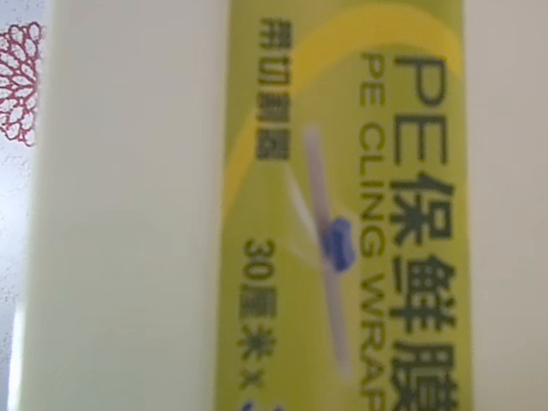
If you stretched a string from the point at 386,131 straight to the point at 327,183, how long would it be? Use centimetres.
1.0
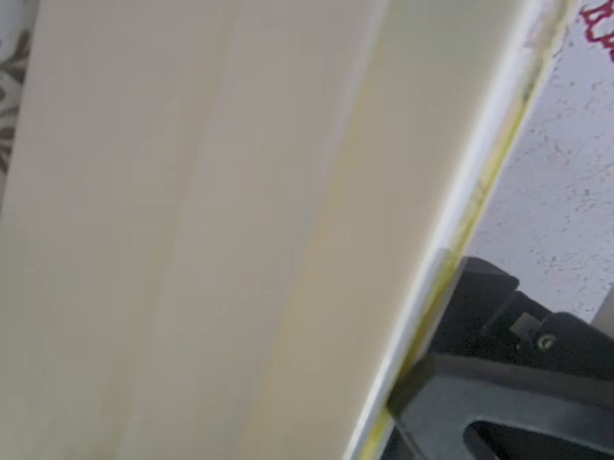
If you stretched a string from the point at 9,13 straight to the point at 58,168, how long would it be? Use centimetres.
3.6
